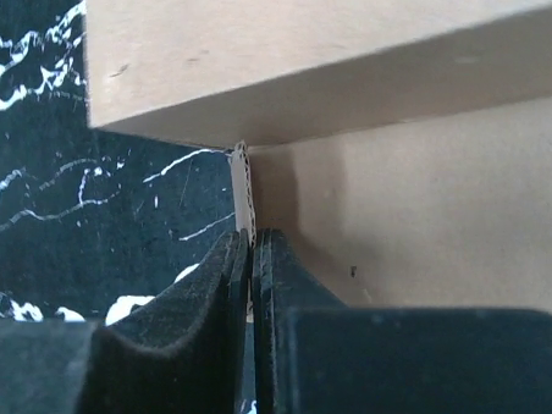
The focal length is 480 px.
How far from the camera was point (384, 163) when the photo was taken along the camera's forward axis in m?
0.142

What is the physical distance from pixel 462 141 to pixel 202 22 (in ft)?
0.252

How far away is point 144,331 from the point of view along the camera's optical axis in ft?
0.238

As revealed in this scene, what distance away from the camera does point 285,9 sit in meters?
0.091

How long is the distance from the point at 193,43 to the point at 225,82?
0.012 metres

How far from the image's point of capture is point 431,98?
115 mm

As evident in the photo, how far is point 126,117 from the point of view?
11.4cm

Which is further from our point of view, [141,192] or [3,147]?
[3,147]

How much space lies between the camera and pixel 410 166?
138mm

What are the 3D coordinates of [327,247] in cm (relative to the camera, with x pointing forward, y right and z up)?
(15.5, 1.7, -1.3)

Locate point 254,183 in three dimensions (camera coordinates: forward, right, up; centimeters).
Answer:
(16.7, -0.7, 0.8)

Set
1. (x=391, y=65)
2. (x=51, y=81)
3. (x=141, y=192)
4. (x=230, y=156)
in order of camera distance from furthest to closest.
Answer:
1. (x=51, y=81)
2. (x=141, y=192)
3. (x=230, y=156)
4. (x=391, y=65)

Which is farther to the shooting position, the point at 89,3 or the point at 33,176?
the point at 33,176

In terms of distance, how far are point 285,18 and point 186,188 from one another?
0.104 meters

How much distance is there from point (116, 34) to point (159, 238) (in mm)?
94

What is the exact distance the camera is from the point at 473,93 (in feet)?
0.371

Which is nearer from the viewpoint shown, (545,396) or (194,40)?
(545,396)

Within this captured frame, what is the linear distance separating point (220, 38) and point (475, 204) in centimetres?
8.2

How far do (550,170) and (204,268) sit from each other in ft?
0.301

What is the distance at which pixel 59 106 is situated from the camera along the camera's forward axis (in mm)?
221

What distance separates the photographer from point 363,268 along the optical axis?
14.9 centimetres

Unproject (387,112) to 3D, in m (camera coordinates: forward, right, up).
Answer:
(0.125, 0.029, 0.025)

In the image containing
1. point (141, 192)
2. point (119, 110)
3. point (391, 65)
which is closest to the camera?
point (391, 65)
